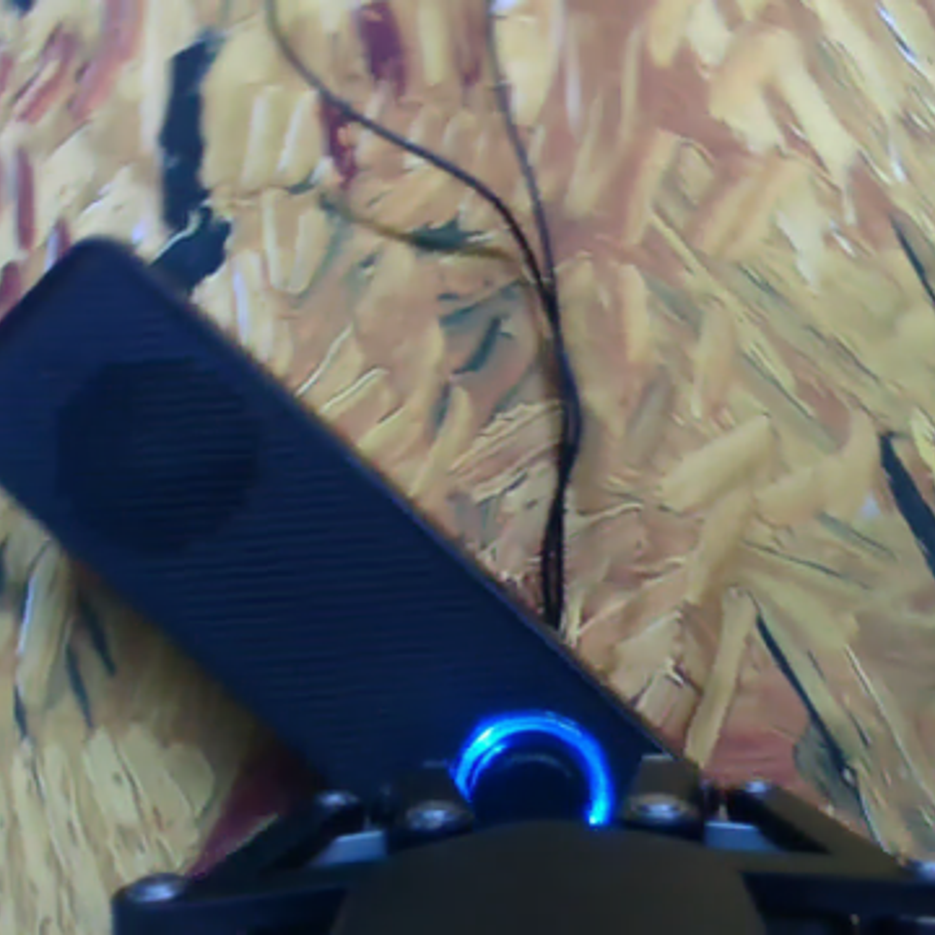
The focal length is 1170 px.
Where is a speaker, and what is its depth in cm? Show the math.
Location: (185, 479)
Endpoints: (9, 317), (506, 767)
Span in pixels = sqrt((506 - 9)^2 + (767 - 317)^2) = 670 px
Real span ≈ 14.7 cm
Depth = focal length * real span / span in pixels = 1170 * 14.7 / 670 = 25.7 cm
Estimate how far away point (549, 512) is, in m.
0.33
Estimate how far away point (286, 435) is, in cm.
26.1
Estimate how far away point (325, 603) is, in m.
0.26
